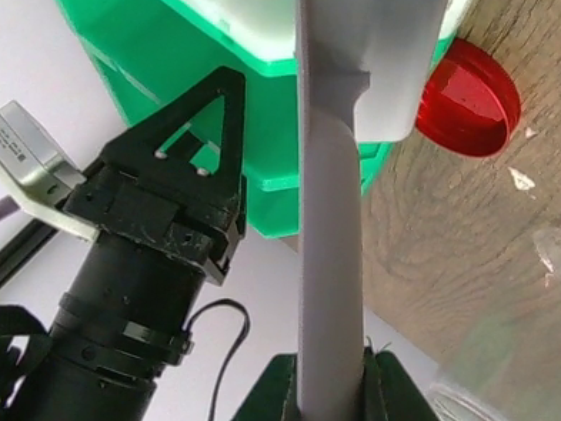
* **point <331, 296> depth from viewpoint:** 7.9 cm.
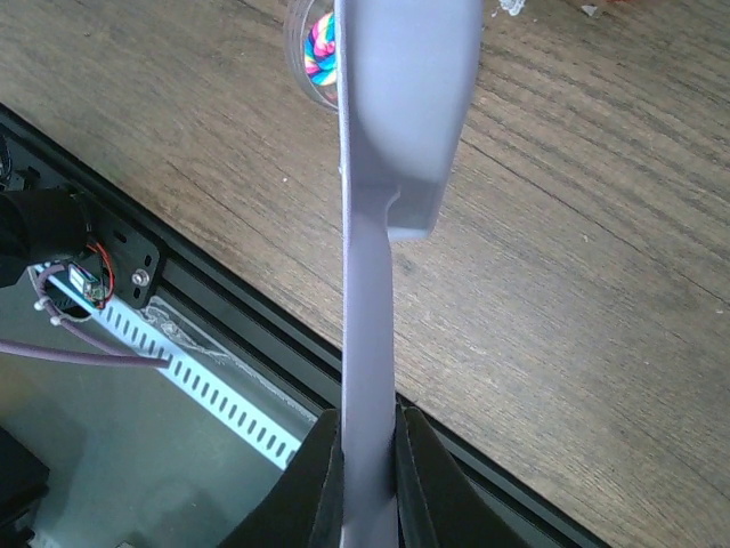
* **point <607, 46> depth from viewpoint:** 24.3 cm.
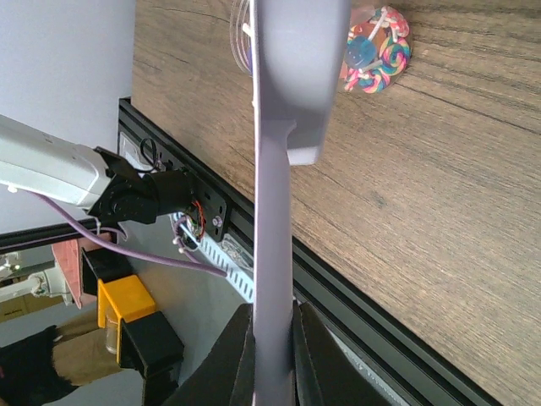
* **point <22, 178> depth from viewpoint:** 32.2 cm.
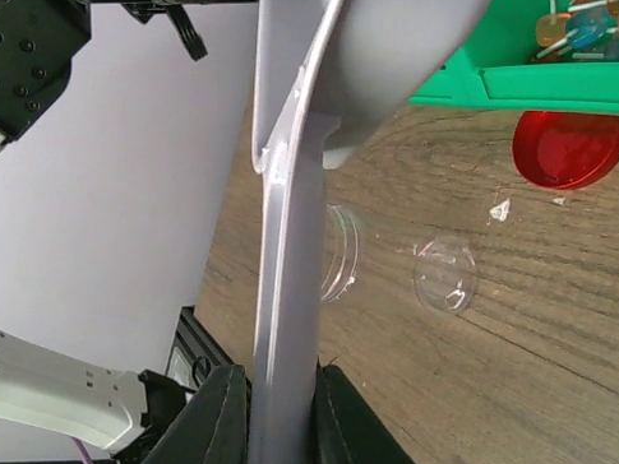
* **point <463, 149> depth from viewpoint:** 38.3 cm.
